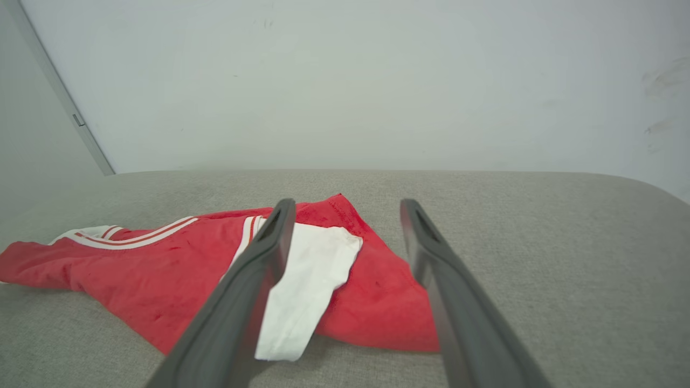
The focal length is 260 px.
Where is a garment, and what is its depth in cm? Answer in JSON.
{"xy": [149, 272], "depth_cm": 24.2}
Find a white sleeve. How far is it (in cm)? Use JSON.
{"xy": [324, 247], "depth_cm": 24.5}
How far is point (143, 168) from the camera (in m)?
0.813
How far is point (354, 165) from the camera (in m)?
0.639
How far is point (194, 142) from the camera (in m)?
0.718
